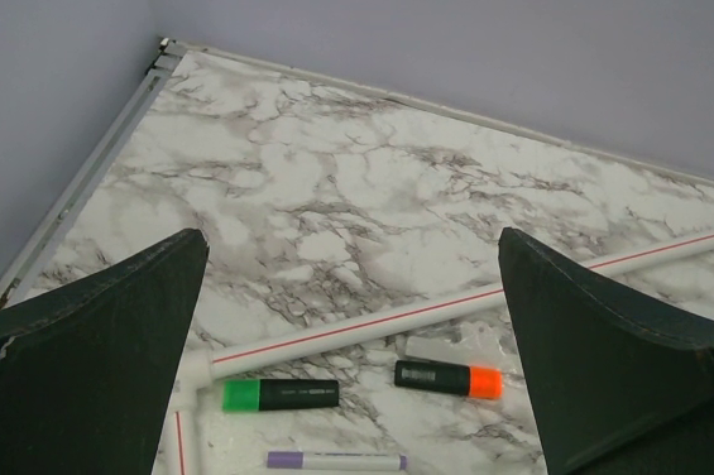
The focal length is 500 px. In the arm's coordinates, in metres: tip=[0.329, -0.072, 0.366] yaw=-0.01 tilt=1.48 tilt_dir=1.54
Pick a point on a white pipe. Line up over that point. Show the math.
White pipe: pixel (234, 360)
Going straight down, the gripper lands at: (309, 426)
Gap right in the picture ≈ -0.072 m
Gap up in the picture ≈ 0.048 m
Picture right, in the arm's axes = (cos(yaw), sin(yaw)) = (cos(-0.01), sin(-0.01)) = (1.000, -0.010)
Picture up, in the arm's axes = (-sin(yaw), cos(yaw)) = (0.010, 1.000)
Move = gap right × picture right + gap up × picture up = -0.072 × (1.000, -0.010) + 0.048 × (0.010, 1.000) = (-0.072, 0.049) m
New position = tip + move = (0.329, -0.072) + (-0.072, 0.049) = (0.257, -0.023) m
Distance to move = √((-0.072)² + 0.049²) = 0.087 m
Lined up before the move (within 0.02 m)? 0.087 ≥ 0.02, so no
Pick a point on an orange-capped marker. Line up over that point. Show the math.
Orange-capped marker: pixel (480, 383)
Going straight down, the gripper lands at: (309, 426)
Gap right in the picture ≈ 0.162 m
Gap up in the picture ≈ 0.038 m
Picture right, in the arm's axes = (cos(yaw), sin(yaw)) = (cos(-0.01), sin(-0.01)) = (1.000, -0.010)
Picture up, in the arm's axes = (-sin(yaw), cos(yaw)) = (0.010, 1.000)
Move = gap right × picture right + gap up × picture up = 0.162 × (1.000, -0.010) + 0.038 × (0.010, 1.000) = (0.162, 0.036) m
New position = tip + move = (0.329, -0.072) + (0.162, 0.036) = (0.491, -0.036) m
Distance to move = √(0.162² + 0.036²) = 0.166 m
Lined up before the move (within 0.02 m)? 0.166 ≥ 0.02, so no
